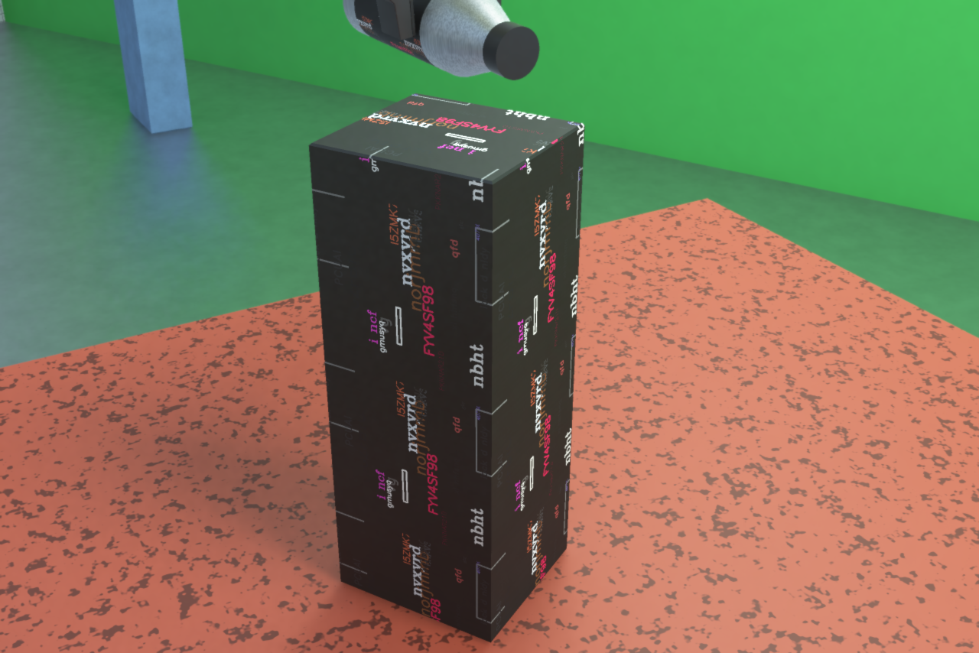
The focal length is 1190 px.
What's the 3D distance the bottle located at (456, 36) to the box located at (450, 350) (mm)? No need to be exact.
304

Quick check: how far is the spot at pixel (658, 65) from the spot at pixel (502, 86) (mm)? No need to be exact.
481

Out of the box located at (450, 350) and the bottle located at (456, 36), which is closer in?
box

Work out how far the spot at pixel (385, 409) is from the camera's viewpoint. Report lengths in mm. No need to be exact.
449

